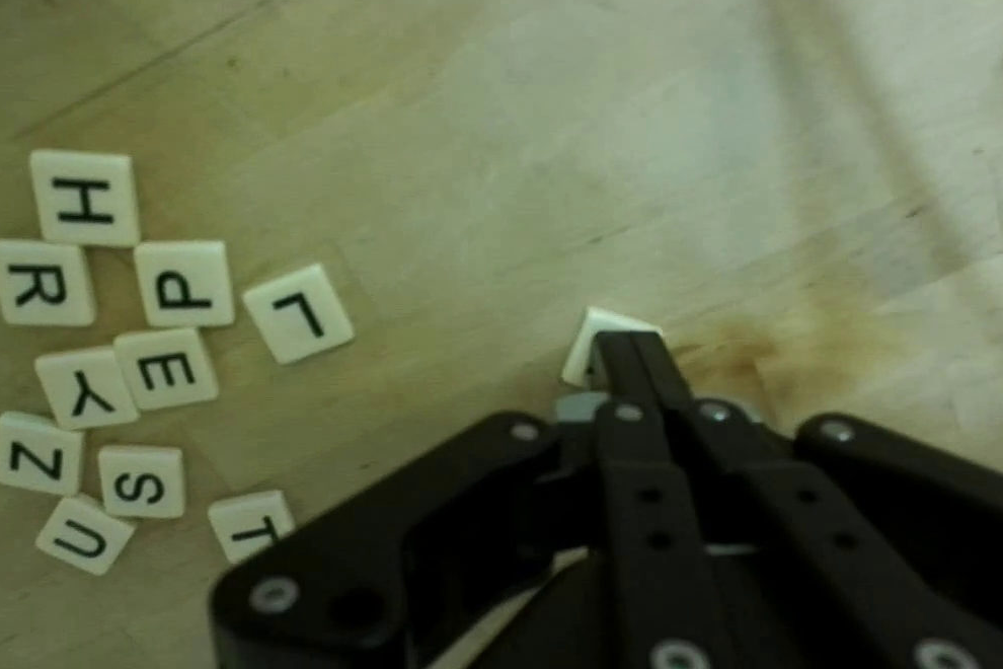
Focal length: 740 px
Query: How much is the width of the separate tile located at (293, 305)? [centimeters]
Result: roughly 1.9 centimeters
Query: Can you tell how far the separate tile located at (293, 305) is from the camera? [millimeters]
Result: It's about 163 millimeters away.
